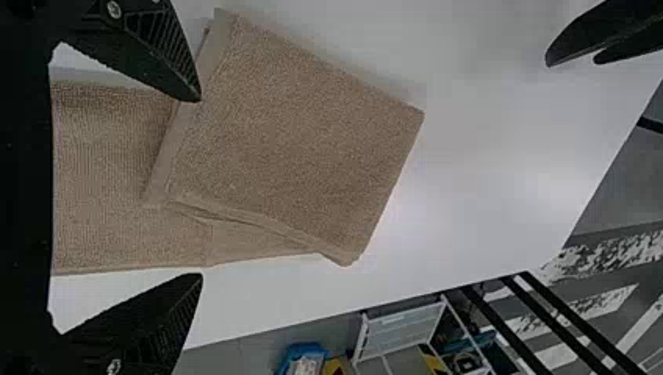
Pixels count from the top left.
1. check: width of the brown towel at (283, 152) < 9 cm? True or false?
False
